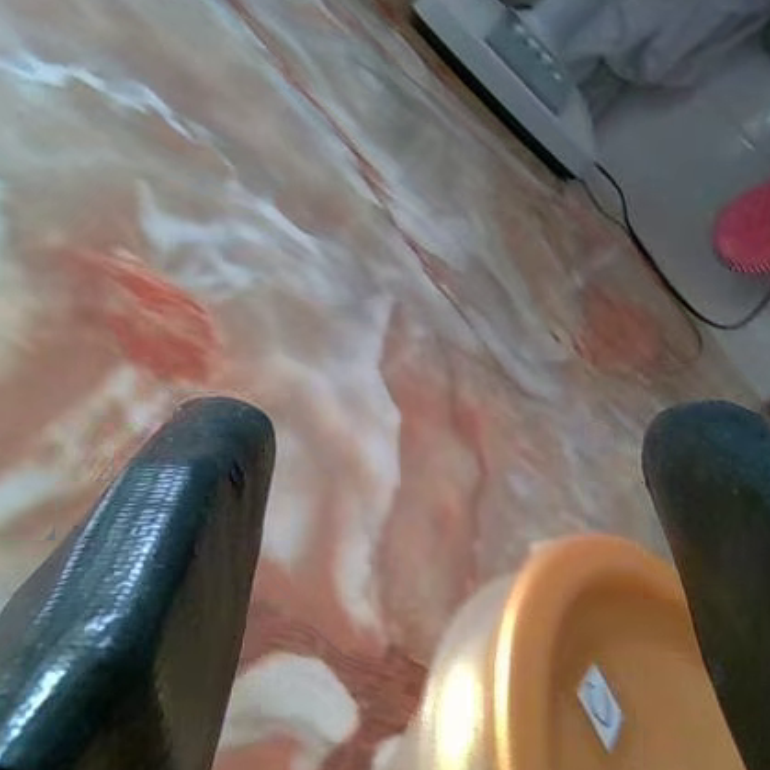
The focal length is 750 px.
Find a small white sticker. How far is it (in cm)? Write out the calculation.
Pixel: (601, 702)
Endpoints: (586, 675), (618, 739)
Apparent span = sqrt((618 - 586)^2 + (739 - 675)^2) = 72 px
Physical span: about 1.2 cm
Distance = focal length * physical span / apparent span = 750 * 1.2 / 72 = 12.5 cm
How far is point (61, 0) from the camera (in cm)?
24.2
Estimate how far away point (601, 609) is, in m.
0.132
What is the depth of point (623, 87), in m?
0.891
